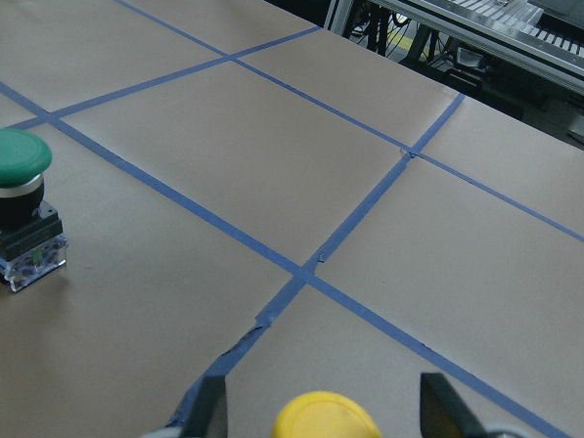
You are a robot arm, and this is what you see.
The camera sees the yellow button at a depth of 14.0 cm.
